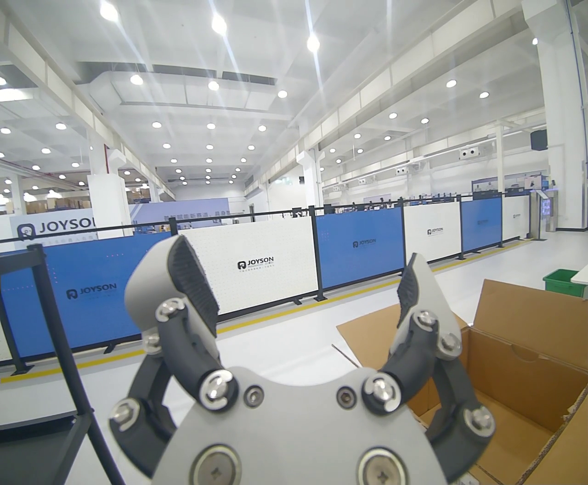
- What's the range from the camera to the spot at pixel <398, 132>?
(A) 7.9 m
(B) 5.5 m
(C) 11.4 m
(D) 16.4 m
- (A)
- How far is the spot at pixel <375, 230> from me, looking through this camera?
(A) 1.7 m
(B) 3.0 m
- (B)
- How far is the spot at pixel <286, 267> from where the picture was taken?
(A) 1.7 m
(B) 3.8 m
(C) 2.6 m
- (C)
